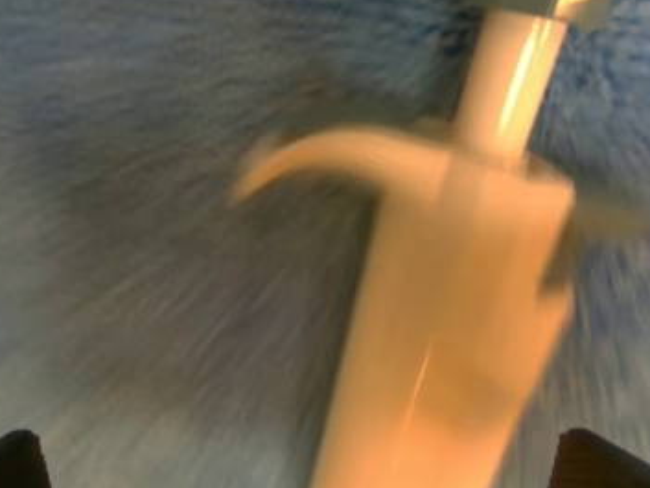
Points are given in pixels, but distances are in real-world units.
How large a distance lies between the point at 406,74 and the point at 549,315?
0.156ft

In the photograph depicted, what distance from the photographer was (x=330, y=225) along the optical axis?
0.348 ft

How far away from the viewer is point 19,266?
118 mm

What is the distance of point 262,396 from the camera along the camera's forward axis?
0.403 feet

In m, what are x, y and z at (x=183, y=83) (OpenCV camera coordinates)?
(-0.024, -0.027, 0.099)

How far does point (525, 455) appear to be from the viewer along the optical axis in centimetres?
12.0

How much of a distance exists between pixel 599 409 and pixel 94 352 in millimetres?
101

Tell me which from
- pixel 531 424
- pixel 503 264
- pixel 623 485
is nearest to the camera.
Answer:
pixel 623 485

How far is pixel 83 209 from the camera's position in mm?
111

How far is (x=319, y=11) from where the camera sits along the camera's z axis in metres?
0.09

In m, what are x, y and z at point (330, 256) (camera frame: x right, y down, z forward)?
(0.001, 0.002, 0.108)

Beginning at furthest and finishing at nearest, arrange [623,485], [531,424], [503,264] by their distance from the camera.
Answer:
[531,424] → [503,264] → [623,485]

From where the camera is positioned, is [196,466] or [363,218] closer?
[363,218]

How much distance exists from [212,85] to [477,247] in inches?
2.00

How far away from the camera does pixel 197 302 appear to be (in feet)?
0.38

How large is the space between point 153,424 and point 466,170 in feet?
0.28

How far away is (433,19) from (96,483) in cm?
12.6

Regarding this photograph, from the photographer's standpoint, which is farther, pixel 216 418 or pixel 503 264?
pixel 216 418

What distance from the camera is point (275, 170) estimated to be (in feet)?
0.34

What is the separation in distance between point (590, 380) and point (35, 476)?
0.321 ft

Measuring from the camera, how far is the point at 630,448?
0.382 ft

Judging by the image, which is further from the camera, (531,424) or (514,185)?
(531,424)

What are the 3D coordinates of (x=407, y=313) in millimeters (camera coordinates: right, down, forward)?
(14, 12, 103)
